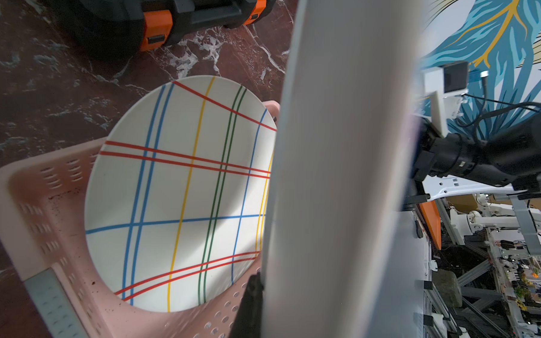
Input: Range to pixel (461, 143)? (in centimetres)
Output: 29.9 centimetres
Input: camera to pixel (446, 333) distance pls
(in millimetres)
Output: 774 millimetres
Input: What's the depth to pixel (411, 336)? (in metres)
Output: 0.606 metres
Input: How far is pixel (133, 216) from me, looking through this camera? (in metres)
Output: 0.177 metres
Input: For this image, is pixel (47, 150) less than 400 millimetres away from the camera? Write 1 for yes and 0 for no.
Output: 1
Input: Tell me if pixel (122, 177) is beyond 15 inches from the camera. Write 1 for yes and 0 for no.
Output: 0
